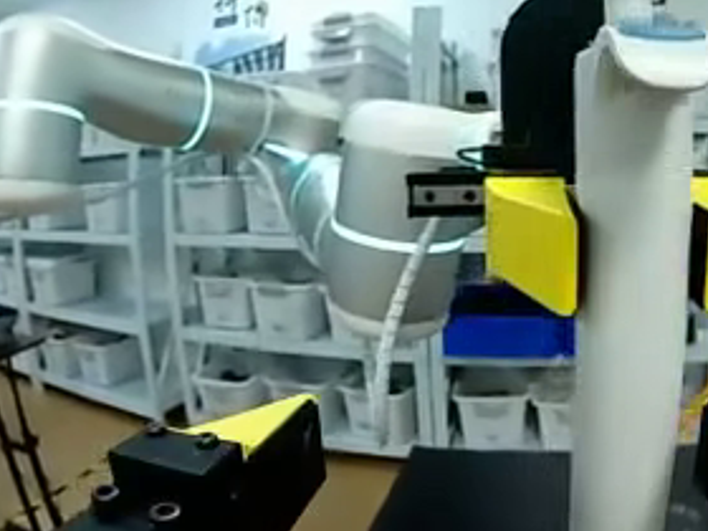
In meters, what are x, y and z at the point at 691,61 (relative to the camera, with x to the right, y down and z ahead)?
(0.054, -0.034, 0.070)

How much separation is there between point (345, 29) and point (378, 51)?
15.8 centimetres

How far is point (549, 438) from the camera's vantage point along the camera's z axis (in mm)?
1854

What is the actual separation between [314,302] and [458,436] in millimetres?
786

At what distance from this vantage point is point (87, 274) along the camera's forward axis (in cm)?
298.1

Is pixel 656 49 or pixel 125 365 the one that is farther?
pixel 125 365

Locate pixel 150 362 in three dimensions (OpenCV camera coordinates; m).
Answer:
(-1.024, 0.477, 2.473)

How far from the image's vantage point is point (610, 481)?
4.00 inches

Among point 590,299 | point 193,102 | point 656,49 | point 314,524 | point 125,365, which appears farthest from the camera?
point 125,365

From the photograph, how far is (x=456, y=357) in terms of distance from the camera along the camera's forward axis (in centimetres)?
185.2

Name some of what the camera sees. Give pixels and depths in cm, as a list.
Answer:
- pipette [630,284]: 9.4 cm

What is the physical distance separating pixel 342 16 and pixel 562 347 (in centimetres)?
146.7

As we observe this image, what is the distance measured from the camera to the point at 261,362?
2.542 meters

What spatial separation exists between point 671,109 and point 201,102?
57.2 cm

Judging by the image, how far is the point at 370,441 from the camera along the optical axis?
6.974 ft

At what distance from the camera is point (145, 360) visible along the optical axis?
8.074ft

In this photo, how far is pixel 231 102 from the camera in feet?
2.013

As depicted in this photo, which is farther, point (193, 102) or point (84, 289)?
point (84, 289)
